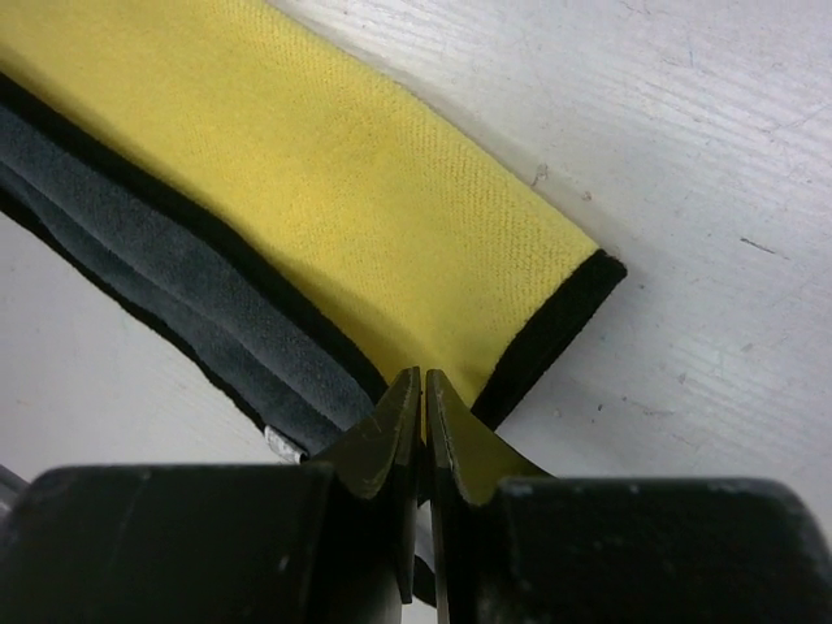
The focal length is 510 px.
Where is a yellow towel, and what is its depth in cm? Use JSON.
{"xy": [417, 243], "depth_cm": 15.8}
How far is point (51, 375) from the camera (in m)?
0.258
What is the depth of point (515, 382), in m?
0.149
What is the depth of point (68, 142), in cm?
19.0
